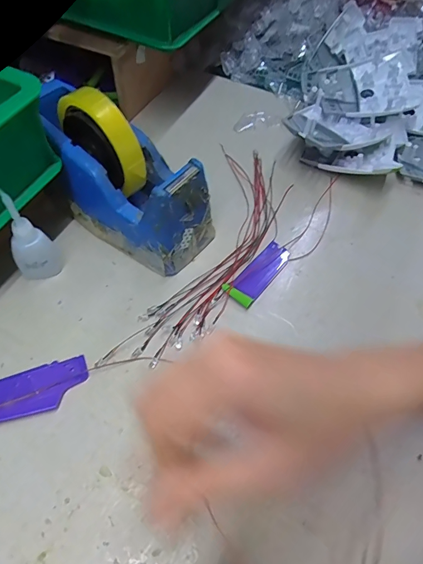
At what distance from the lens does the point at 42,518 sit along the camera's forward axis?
0.27 m

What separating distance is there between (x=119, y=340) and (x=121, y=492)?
0.377 feet

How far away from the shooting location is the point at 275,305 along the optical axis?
363 mm

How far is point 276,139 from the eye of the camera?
487 mm

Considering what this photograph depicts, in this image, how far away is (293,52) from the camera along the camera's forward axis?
0.58 meters

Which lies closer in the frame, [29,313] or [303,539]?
[303,539]

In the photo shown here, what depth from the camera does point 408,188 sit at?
0.45m

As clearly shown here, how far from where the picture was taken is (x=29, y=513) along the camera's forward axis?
268mm

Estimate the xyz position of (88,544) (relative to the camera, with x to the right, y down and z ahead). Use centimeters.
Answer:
(-8.0, 17.1, 25.9)

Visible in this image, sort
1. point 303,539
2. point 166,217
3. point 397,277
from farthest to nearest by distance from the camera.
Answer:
1. point 397,277
2. point 166,217
3. point 303,539

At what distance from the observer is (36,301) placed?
360mm

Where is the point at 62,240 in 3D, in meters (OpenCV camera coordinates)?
(-0.149, -0.042, 0.399)

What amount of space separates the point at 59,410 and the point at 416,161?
44.7 cm

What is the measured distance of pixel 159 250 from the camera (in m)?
0.35

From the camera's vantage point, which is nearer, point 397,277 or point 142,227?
point 142,227

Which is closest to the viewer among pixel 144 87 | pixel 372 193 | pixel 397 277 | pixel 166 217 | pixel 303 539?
pixel 303 539

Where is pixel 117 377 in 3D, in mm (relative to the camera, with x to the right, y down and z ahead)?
(-76, 77, 321)

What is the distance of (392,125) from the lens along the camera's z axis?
45.4 centimetres

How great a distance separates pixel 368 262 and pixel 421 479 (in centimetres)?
19.4

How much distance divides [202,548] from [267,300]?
7.71 inches

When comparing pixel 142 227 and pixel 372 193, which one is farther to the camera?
pixel 372 193

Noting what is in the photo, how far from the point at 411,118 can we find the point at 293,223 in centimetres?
22.6

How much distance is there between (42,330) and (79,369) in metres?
0.05
